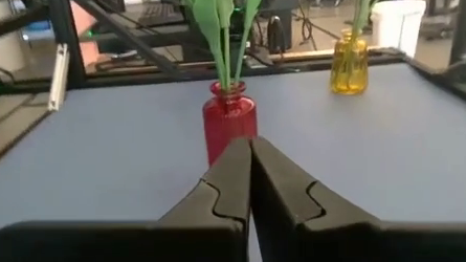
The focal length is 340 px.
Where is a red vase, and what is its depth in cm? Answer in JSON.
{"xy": [229, 109], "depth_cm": 30.6}
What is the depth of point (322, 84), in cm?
66.8
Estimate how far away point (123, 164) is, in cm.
45.4
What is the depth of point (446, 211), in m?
0.323
